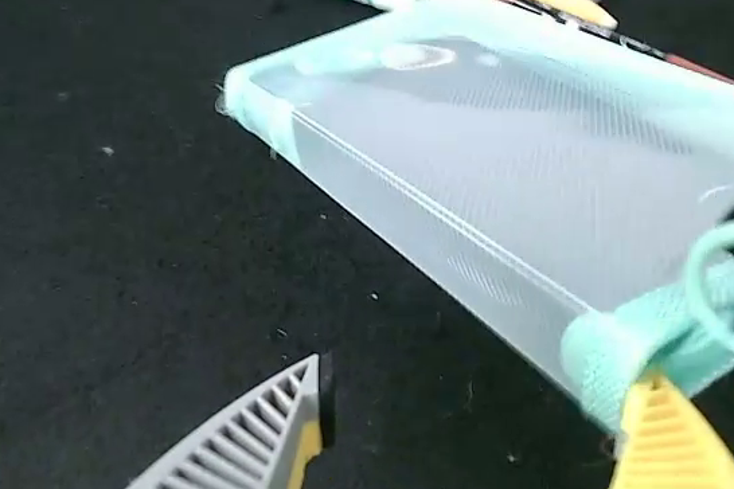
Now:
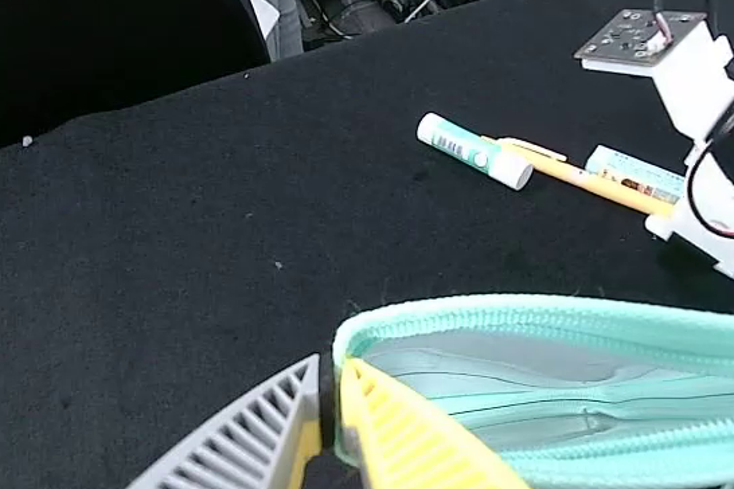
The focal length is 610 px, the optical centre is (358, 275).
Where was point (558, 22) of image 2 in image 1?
out of view
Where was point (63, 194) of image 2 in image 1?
out of view
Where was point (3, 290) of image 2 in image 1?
out of view
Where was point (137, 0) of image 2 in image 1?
out of view
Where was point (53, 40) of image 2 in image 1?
out of view
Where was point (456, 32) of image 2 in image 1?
out of view
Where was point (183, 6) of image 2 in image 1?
out of view
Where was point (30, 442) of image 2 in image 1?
out of view
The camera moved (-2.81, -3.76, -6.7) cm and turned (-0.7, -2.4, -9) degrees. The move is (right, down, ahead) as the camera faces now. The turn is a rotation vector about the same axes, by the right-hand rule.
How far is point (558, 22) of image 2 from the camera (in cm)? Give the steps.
In image 1: out of view, so can't triangulate
Estimated depth ≈ 41.3 cm
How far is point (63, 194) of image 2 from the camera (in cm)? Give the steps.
In image 1: out of view, so can't triangulate
Estimated depth ≈ 39.0 cm
